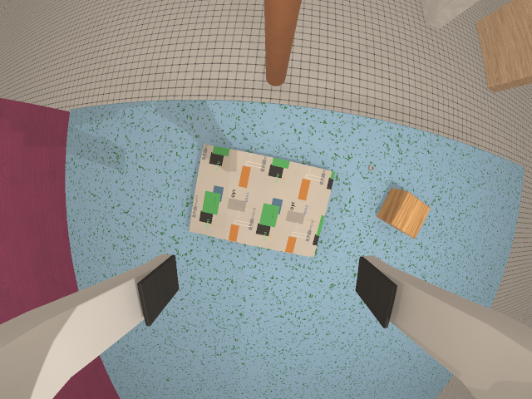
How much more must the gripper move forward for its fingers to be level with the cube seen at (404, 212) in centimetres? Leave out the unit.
20.1
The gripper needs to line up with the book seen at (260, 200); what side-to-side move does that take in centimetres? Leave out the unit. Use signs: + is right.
-1.1
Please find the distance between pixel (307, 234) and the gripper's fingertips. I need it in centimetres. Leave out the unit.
25.0
